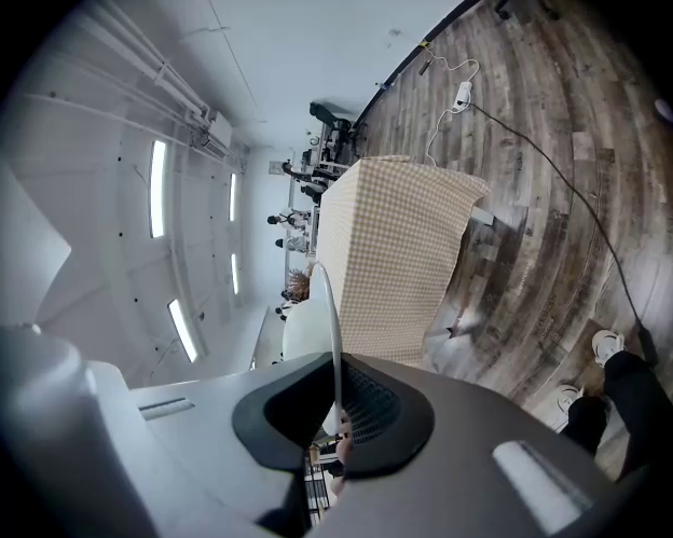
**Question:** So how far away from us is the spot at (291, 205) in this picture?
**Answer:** From where the picture was taken, the spot at (291, 205) is about 510 centimeters away.

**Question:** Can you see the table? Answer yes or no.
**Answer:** Yes

